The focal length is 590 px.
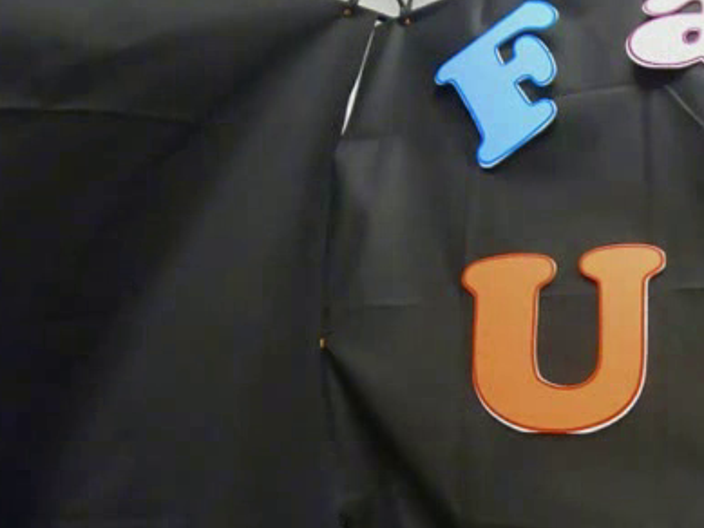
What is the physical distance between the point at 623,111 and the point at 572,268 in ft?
0.893

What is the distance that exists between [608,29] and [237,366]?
776 mm

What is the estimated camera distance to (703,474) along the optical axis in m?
0.560

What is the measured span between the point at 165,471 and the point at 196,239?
354 mm

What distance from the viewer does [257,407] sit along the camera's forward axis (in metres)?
0.841

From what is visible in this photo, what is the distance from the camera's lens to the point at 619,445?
63.7 centimetres

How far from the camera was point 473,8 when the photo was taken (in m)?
0.963

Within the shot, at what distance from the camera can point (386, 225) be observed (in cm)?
92.1

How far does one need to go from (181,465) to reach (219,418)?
0.308 feet

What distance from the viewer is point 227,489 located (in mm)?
777

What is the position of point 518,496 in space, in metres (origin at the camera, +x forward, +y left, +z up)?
(0.708, -0.213, -0.359)

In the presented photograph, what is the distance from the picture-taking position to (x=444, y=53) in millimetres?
961

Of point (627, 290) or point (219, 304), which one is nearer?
point (627, 290)

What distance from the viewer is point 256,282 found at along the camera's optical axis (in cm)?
89.3

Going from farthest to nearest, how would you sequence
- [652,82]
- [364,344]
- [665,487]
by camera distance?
1. [364,344]
2. [652,82]
3. [665,487]

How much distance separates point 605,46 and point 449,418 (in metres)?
0.673

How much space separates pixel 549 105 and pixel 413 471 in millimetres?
645

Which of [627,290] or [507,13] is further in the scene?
[507,13]

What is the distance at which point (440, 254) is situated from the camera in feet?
2.803

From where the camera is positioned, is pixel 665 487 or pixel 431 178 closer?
pixel 665 487

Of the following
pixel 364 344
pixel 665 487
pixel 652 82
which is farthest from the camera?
pixel 364 344

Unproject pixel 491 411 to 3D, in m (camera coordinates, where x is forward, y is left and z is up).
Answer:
(0.758, -0.189, -0.230)

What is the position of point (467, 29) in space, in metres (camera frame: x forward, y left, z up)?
(0.950, -0.143, 0.468)
